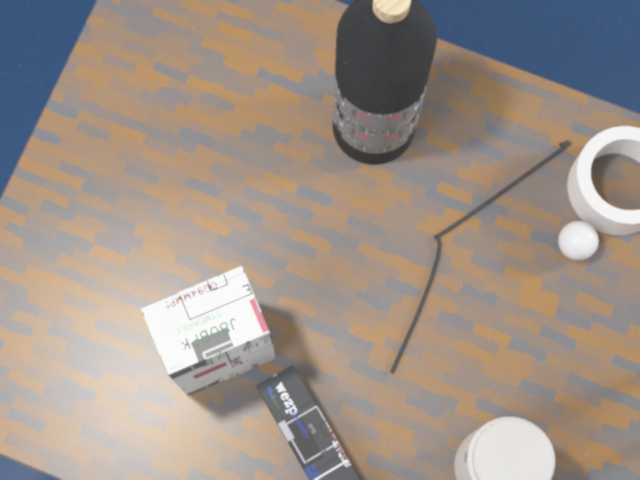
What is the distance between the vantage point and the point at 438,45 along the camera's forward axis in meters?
1.280

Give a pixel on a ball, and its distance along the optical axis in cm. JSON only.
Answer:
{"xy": [578, 240], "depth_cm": 118.9}

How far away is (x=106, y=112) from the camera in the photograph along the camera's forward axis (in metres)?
1.260

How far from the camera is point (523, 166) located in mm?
1248

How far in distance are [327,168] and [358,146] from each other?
0.059 meters

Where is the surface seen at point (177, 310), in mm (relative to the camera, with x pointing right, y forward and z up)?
(-125, 1042, -62)

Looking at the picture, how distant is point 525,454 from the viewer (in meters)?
1.049

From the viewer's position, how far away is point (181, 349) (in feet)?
3.391

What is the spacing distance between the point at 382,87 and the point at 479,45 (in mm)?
1036

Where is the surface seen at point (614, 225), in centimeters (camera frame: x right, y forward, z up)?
(29.8, 119.9, 1.5)

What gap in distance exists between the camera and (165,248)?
1225 millimetres

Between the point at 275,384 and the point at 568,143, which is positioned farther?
the point at 568,143

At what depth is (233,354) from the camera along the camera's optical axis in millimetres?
1069

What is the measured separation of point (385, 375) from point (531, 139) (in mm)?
296

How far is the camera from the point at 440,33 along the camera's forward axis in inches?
79.83

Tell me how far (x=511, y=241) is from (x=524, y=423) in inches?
9.35

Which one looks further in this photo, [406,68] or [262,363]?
[262,363]
